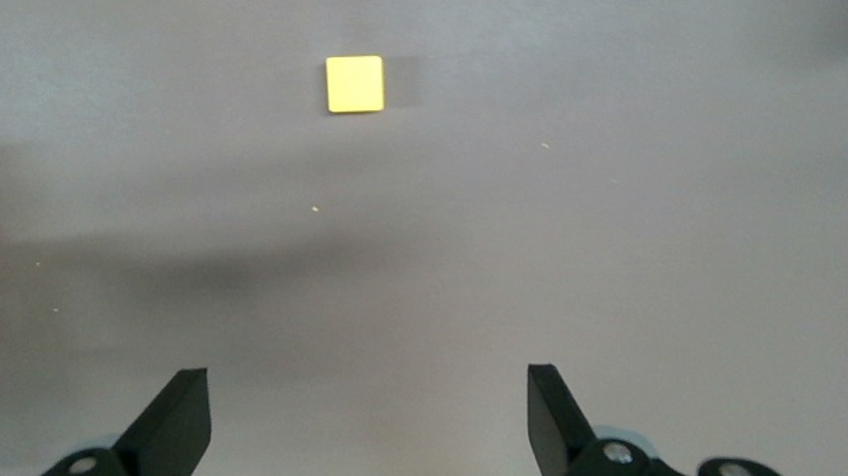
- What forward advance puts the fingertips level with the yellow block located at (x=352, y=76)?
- 35.5 centimetres
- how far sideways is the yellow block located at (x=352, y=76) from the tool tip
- Left by 3.4 centimetres
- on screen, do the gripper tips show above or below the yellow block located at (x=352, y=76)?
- Below
